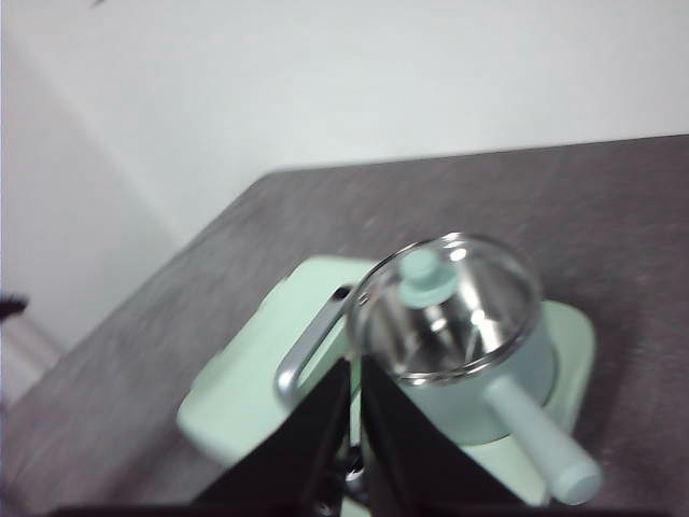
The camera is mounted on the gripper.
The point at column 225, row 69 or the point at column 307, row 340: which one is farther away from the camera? the point at column 225, row 69
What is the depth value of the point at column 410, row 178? approximately 86.5 centimetres
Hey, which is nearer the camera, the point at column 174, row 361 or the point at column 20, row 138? the point at column 174, row 361
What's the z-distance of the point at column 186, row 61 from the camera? approximately 105.7 centimetres
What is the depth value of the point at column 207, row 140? approximately 122.1 centimetres
